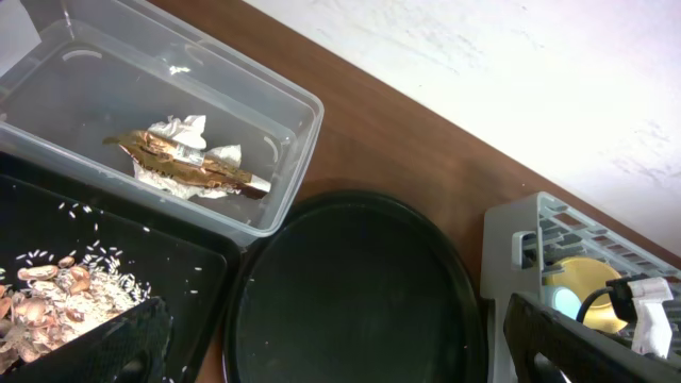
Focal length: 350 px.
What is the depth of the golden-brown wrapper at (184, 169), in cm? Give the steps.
Real size ≈ 3.9 cm
Opposite edges: (180, 182), (192, 149)
Size in pixels = √((192 − 180)² + (182 − 149)²) = 35 px
Distance = focal length × real size / size in pixels = 350 × 3.9 / 35 = 39.0 cm
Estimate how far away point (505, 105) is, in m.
0.607
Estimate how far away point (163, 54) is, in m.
0.423
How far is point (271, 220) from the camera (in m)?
0.346
